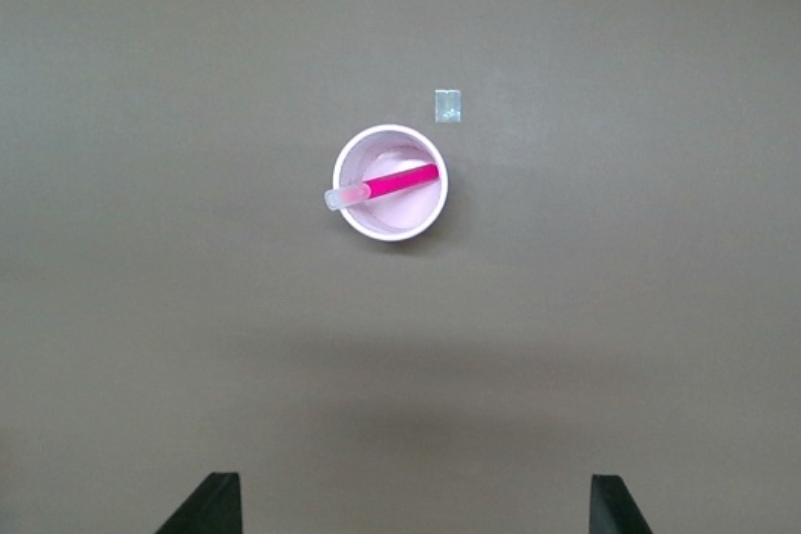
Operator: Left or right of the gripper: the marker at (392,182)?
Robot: Left.
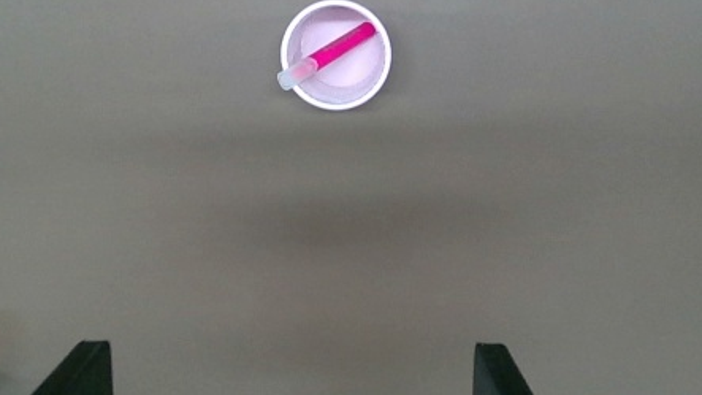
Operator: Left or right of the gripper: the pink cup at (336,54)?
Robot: Right.
